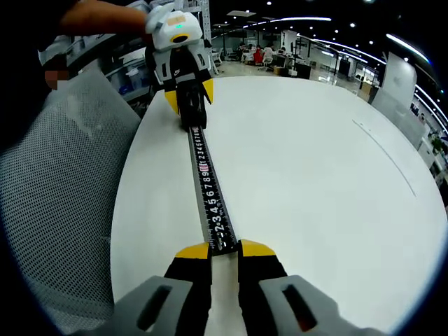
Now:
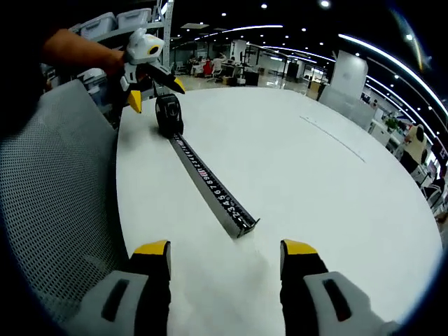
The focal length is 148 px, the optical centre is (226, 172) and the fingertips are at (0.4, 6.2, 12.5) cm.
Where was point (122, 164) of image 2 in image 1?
[132, 161]
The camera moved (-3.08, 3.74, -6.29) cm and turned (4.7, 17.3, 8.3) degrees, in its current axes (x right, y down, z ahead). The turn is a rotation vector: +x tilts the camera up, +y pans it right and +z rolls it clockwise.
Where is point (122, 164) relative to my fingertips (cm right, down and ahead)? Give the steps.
In image 1: (132, 161)
Lens distortion: large, but it mostly cancels out here
Without the rotation = (132, 161) rotated by (-4.7, -17.3, -8.3) degrees = (51, 194)
Shift in x = 51 - 122 = -71 px
Pixels from centre = 51 - 226 = -175 px
Depth = (focal length × move right - pixels from centre × move ahead) / shift = (148 × (-3.08) - (-175) × (-6.29)) / (-71) = (-455.84 - 1100.75) / (-71) = -1556.59 / (-71) = 21.9 cm
Right of the camera ≈ -18.7 cm
Down from the camera ≈ -1.4 cm
Offset = (right, down, depth) - fingertips = (-18.7, -1.4, 21.9) - (0.4, 6.2, 12.5) = (-19.1, -7.6, 9.4) cm
Is that point where the fingertips would close? no
